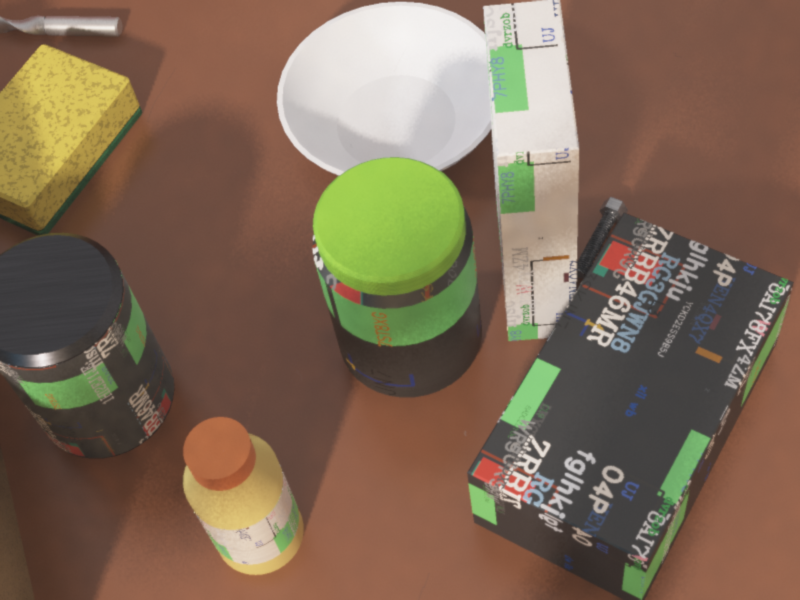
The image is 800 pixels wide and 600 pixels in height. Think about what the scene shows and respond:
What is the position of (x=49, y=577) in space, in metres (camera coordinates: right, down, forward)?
(-0.176, 0.139, 0.685)

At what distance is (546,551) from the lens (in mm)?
653

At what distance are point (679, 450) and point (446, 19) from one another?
1.040 feet

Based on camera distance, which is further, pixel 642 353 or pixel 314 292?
pixel 314 292

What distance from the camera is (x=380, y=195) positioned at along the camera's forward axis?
2.104 feet

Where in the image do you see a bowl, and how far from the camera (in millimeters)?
[387, 88], 821 millimeters

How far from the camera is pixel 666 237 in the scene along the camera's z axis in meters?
0.677

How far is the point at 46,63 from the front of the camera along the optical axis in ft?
2.687

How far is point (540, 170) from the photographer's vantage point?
598mm

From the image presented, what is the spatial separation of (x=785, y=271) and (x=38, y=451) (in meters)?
0.411

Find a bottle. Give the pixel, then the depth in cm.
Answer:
[241, 496], 60.9 cm

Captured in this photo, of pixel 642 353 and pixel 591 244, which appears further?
pixel 591 244

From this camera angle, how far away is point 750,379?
26.20 inches

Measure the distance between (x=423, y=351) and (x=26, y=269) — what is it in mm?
195

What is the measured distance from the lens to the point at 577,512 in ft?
1.995

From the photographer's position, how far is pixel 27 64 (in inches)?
32.29

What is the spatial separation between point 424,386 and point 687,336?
0.452ft

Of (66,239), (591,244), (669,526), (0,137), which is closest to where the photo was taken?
(669,526)

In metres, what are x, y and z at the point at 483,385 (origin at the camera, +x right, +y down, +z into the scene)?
(0.044, 0.045, 0.717)
